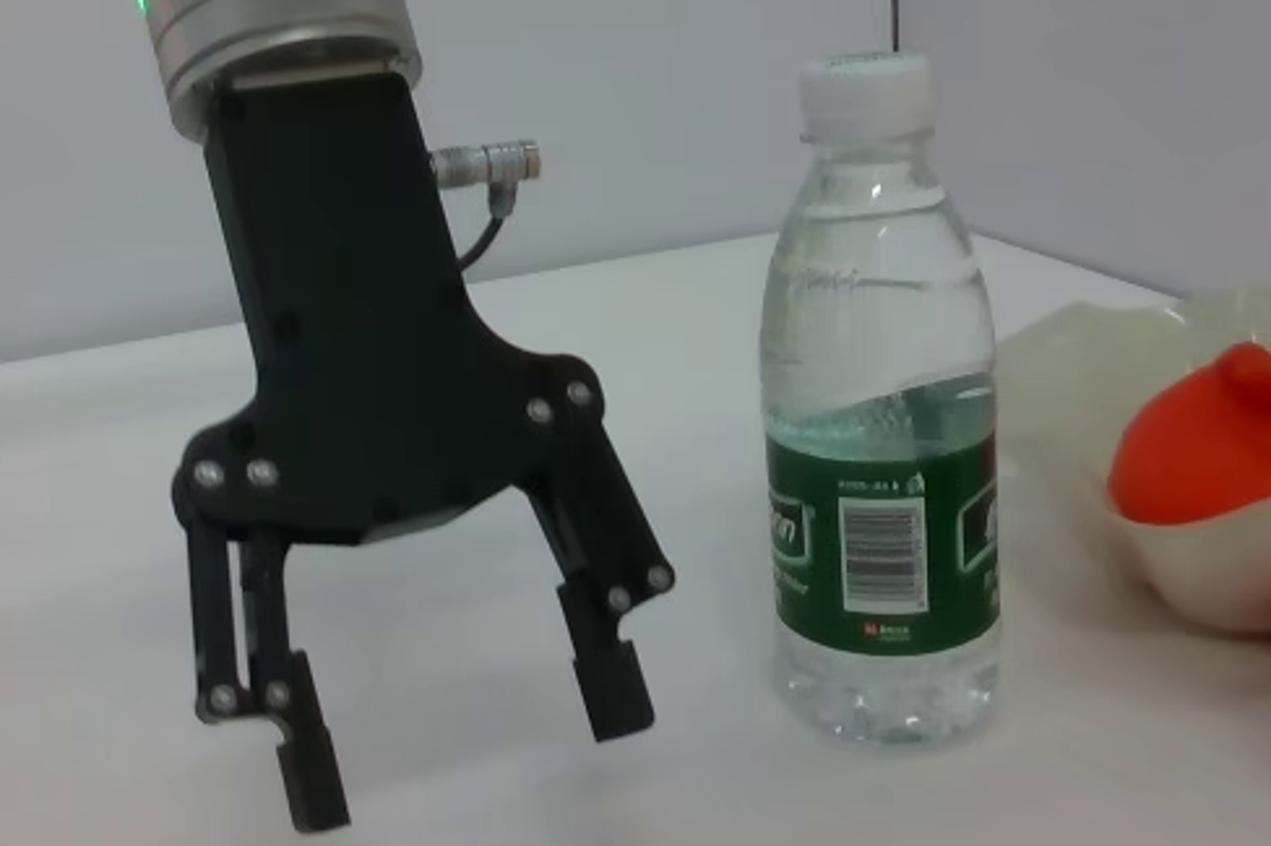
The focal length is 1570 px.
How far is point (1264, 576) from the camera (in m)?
0.423
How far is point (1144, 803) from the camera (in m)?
0.385
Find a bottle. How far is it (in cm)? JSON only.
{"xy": [881, 498], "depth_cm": 39.6}
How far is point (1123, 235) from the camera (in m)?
0.806
